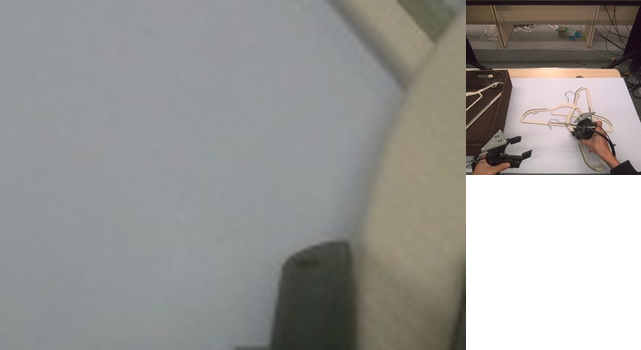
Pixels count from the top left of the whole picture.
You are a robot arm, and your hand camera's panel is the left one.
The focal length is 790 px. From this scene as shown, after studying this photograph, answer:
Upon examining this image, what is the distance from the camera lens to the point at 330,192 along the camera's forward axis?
11.9 centimetres

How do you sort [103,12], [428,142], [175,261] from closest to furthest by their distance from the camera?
1. [428,142]
2. [175,261]
3. [103,12]

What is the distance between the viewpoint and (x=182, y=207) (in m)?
0.12

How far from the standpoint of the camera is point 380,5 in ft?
0.42

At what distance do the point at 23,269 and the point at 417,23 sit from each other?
7.2 centimetres

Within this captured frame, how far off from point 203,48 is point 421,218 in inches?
2.23

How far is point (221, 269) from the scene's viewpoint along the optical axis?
4.61 inches

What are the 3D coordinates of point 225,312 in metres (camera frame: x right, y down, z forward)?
(-0.001, 0.020, 0.114)

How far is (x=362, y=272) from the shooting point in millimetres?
89

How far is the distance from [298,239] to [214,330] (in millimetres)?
18

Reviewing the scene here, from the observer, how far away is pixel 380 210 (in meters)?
0.09

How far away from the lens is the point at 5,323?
120 mm

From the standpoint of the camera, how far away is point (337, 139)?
0.12 meters

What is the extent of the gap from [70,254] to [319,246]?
0.04 metres

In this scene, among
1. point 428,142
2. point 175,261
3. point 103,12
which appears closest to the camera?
point 428,142

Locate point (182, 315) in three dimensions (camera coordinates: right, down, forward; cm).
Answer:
(-0.7, 2.1, 11.5)

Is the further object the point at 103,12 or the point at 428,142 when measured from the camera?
the point at 103,12

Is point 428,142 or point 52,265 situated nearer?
point 428,142

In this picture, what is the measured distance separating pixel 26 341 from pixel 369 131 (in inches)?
2.37

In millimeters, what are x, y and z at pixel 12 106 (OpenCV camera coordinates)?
(-35, -11, 135)

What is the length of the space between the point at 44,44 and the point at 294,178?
0.05 meters

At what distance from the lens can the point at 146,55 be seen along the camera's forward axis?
0.440 feet
